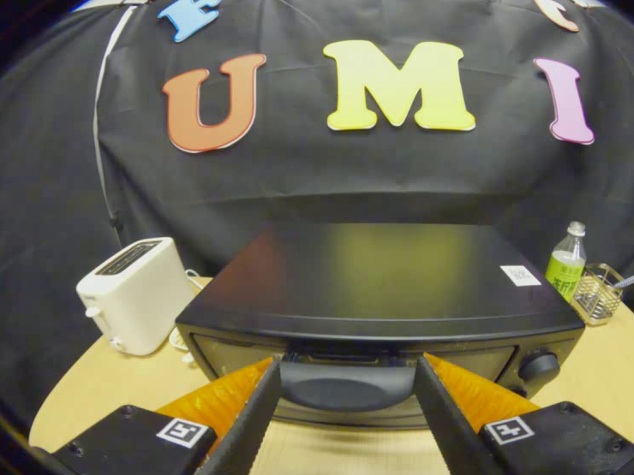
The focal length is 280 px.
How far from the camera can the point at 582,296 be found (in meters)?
0.32

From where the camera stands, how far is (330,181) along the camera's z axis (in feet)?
2.03

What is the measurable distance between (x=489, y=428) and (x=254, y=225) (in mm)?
663

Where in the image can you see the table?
[633, 381]

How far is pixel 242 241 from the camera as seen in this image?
68.6cm

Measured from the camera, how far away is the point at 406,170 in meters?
0.58

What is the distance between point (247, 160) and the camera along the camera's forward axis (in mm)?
634

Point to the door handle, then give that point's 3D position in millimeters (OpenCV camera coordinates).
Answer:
[347, 388], at (14, 89, 121)

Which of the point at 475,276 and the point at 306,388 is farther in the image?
the point at 475,276

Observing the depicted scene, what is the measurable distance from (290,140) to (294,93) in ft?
0.47

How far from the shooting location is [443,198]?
57.7cm

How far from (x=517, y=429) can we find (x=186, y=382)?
0.42 m

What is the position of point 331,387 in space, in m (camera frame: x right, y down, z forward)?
(0.005, 0.088, 0.122)

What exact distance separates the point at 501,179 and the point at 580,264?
1.123 ft

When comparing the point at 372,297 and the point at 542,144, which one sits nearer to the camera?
the point at 372,297

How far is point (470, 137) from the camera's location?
532mm

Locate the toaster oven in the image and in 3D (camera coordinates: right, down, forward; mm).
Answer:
(385, 286), at (53, 44, 210)

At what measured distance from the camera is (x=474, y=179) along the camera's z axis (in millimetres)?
551

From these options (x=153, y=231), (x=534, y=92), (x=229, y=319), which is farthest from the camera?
(x=153, y=231)

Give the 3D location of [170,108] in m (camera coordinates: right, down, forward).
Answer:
(-0.426, -0.426, 0.615)
